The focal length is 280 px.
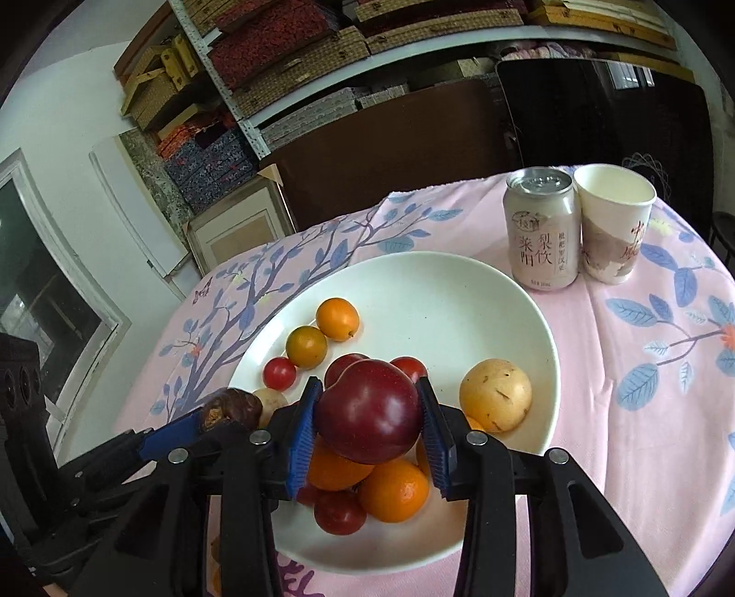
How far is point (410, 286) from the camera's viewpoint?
25.1 centimetres

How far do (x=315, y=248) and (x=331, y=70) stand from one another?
30.12 inches

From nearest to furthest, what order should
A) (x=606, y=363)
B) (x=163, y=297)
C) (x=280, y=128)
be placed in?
(x=606, y=363)
(x=280, y=128)
(x=163, y=297)

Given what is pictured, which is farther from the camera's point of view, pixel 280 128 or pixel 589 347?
pixel 280 128

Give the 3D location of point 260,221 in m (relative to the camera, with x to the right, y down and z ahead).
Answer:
(-0.446, -0.374, 1.057)

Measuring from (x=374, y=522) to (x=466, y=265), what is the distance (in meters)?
0.197

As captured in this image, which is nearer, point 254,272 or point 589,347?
point 589,347

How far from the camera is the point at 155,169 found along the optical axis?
3.339 ft

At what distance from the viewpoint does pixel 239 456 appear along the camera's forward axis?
67 millimetres

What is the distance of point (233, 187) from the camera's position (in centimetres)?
113.4

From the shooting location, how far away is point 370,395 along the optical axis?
3.70 inches

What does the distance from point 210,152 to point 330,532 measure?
1442 millimetres

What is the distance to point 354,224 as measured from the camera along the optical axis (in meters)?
0.400

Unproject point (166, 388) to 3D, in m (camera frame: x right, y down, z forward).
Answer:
(-0.304, 0.113, 0.333)

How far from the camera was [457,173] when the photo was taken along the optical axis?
2.775 ft

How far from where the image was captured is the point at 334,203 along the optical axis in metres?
1.015

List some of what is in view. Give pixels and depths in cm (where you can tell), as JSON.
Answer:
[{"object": "dark red plum", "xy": [370, 411], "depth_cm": 9.1}, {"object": "drink can", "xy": [542, 230], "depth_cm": 16.6}, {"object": "cherry tomato", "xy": [340, 512], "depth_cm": 12.0}, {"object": "paper cup", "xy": [613, 223]}]

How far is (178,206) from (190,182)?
0.155 meters
